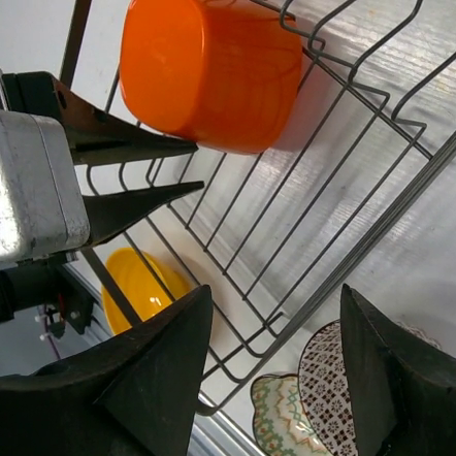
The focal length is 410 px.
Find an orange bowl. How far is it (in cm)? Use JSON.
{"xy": [210, 67], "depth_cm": 23.0}
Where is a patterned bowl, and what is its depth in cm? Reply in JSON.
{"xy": [284, 433], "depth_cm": 36.5}
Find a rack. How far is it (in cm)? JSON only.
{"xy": [284, 242], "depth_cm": 34.5}
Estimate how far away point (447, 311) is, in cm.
27.8
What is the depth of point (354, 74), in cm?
27.9
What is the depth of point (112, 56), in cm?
43.5
